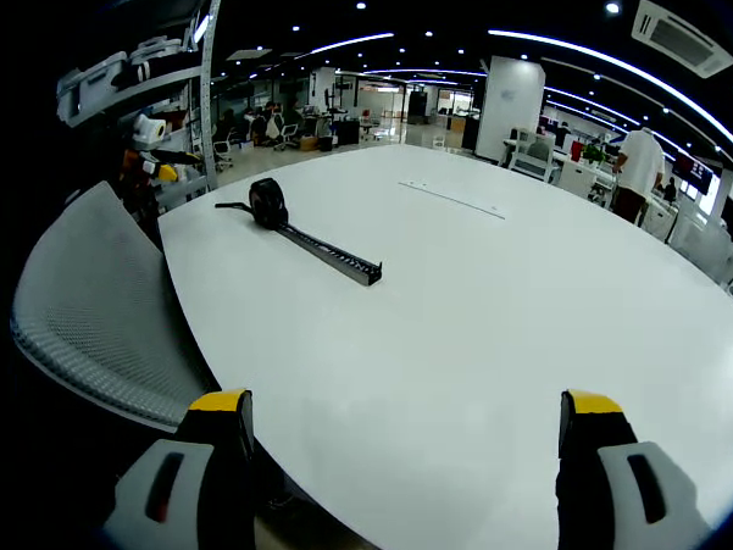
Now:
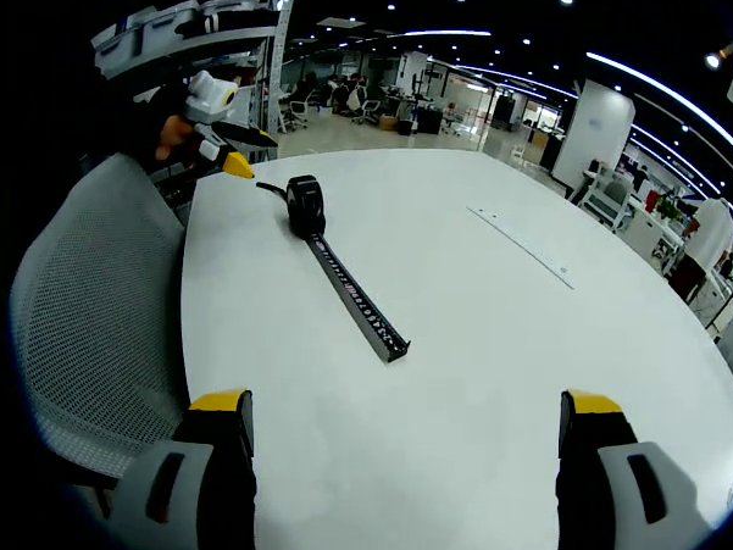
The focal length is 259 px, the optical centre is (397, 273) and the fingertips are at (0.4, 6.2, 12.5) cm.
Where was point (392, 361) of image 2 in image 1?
[371, 284]
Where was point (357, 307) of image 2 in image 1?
[333, 257]
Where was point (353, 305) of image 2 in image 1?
[329, 257]
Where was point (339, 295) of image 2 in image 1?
[316, 255]
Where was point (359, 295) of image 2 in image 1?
[331, 250]
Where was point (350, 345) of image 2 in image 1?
[334, 283]
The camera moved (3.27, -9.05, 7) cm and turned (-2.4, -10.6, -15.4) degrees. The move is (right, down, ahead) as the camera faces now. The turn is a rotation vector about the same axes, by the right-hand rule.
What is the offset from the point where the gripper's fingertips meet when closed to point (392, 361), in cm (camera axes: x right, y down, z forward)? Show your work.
Same point in image 1: (371, 284)
Lens distortion: small
Without the rotation = (371, 284) rotated by (2.4, 10.6, 15.4) degrees = (418, 272)
Parallax in y = 272 - 361 = -89 px
Pixels from centre = 272 - 273 = -1 px
Depth = (focal length * move down - pixels from centre * move ahead) / parallax = (259 * (-9.05) - (-1) * 7) / (-89) = (-2343.95 - (-7)) / (-89) = -2336.95 / (-89) = 26.3 cm
Right of the camera ~ -0.5 cm
Down from the camera ~ 9.2 cm
From the fingertips = (right, down, depth) - fingertips = (-0.5, 9.2, 26.3) - (0.4, 6.2, 12.5) = (-0.9, 3.0, 13.8) cm
If I closed now, would that point be between the fingertips? no
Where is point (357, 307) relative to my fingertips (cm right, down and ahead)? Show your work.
Same point in image 1: (333, 257)
Lens distortion: small
Without the rotation = (333, 257) rotated by (2.4, 10.6, 15.4) degrees = (389, 237)
Parallax in y = 237 - 307 = -70 px
Pixels from centre = 237 - 273 = -36 px
Depth = (focal length * move down - pixels from centre * move ahead) / parallax = (259 * (-9.05) - (-36) * 7) / (-70) = (-2343.95 - (-252)) / (-70) = -2091.95 / (-70) = 29.9 cm
Right of the camera = (x - centre x) * depth / focal length = (357 - 397) * 29.9 / 259 = -4.6 cm
Down from the camera = (y - centre y) * depth / focal length = (307 - 273) * 29.9 / 259 = 3.9 cm
From the fingertips = (right, down, depth) - fingertips = (-4.6, 3.9, 29.9) - (0.4, 6.2, 12.5) = (-5.0, -2.3, 17.4) cm
If I closed now, would that point be between the fingertips? no
